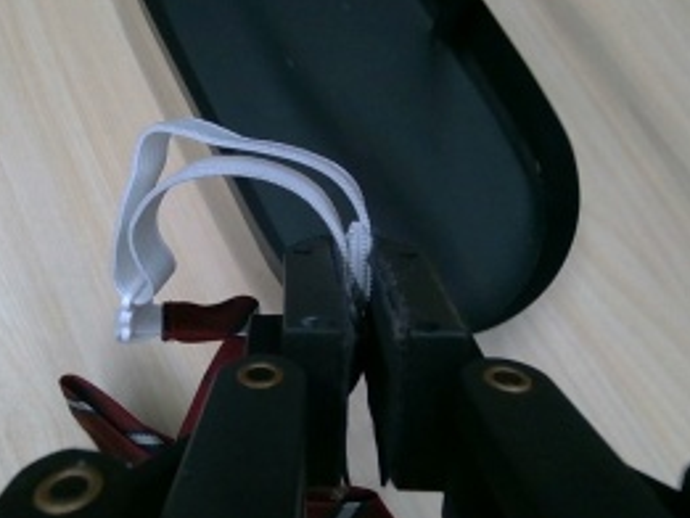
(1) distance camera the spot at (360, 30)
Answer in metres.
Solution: Roughly 0.310 m
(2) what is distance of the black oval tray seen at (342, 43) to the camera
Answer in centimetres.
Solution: Roughly 30.6 cm
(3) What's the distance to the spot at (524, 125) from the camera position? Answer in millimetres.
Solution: Roughly 305 mm
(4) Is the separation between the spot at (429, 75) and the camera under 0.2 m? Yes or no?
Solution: No
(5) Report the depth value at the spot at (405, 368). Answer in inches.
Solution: Roughly 3.0 in
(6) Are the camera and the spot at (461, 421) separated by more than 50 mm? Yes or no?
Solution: Yes
